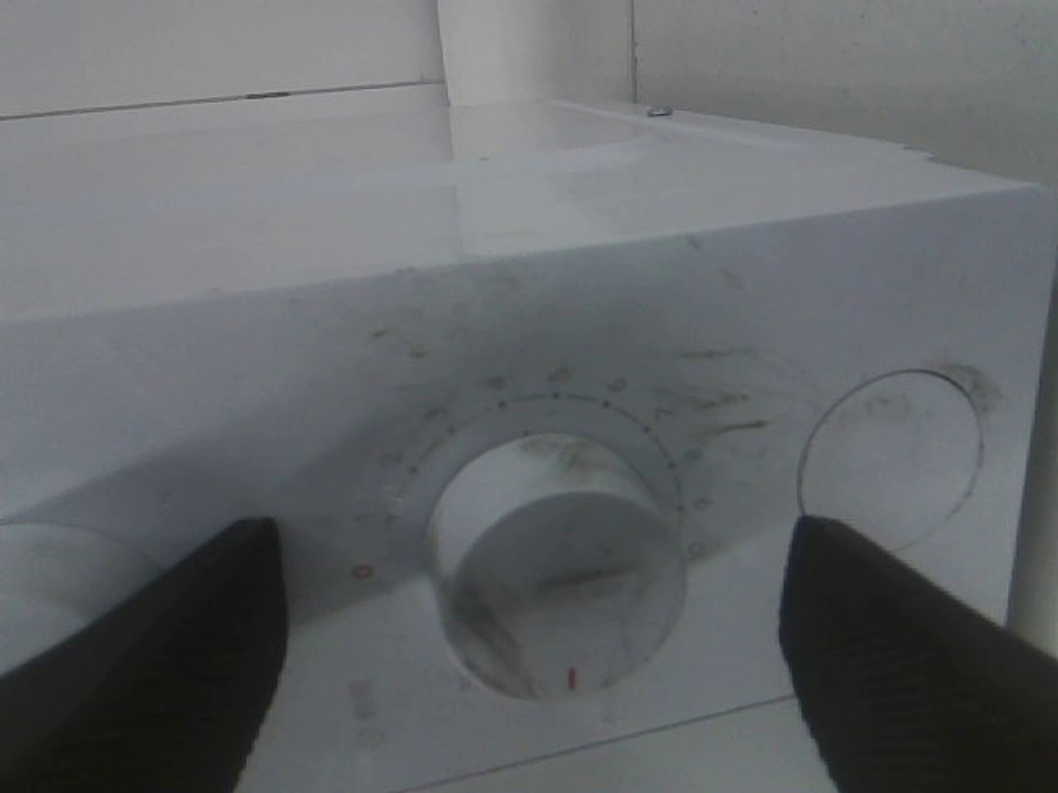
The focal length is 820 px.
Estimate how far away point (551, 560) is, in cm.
11.6
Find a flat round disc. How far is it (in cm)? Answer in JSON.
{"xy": [891, 456], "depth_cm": 14.4}
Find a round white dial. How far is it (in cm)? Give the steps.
Pixel: (557, 554)
Opposite edges: (533, 434), (582, 693)
Span in the image = sqrt((582 - 533)^2 + (693 - 434)^2) = 264 px
Physical span ≈ 3.9 cm
Distance from the camera = focal length * physical span / span in the image = 820 * 3.9 / 264 = 12.1 cm
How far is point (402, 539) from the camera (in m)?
0.13
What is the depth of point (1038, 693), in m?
0.07
